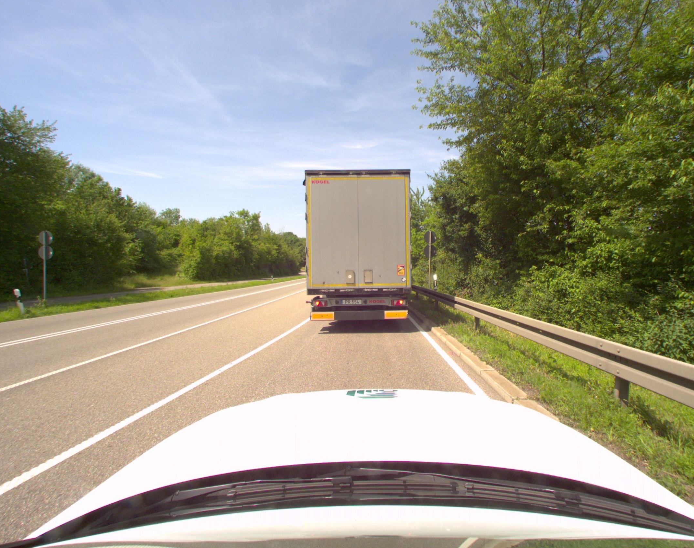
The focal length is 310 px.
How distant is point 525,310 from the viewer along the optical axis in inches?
348

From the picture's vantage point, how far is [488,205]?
1245 centimetres

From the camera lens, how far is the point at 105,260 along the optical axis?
27.4m

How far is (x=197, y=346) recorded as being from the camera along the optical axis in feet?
22.5

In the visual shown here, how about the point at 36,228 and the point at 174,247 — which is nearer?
the point at 36,228

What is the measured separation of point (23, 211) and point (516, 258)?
27.6 meters

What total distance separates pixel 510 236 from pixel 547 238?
3.87 metres

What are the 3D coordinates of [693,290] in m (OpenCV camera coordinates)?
(5.38, 0.25, 4.51)

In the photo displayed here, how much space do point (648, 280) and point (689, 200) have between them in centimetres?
168

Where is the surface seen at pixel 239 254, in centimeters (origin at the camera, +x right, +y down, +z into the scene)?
(-1850, -339, 5624)

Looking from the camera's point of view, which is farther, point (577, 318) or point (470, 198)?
point (470, 198)

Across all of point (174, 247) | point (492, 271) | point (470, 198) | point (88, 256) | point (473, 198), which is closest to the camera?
point (492, 271)

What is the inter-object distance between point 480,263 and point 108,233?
28.6m

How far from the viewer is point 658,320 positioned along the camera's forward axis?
15.9ft

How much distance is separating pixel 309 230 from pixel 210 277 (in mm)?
41399

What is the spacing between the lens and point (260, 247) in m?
72.8

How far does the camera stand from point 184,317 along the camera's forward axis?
36.8 feet

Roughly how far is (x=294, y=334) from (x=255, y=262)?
5933 cm

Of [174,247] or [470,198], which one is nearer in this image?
[470,198]

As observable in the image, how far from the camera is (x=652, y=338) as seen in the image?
14.8 feet

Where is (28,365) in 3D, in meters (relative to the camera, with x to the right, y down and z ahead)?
(-5.36, 1.52, 5.73)

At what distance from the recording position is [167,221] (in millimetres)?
76095

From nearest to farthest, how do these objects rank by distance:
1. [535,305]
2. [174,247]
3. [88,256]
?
[535,305], [88,256], [174,247]
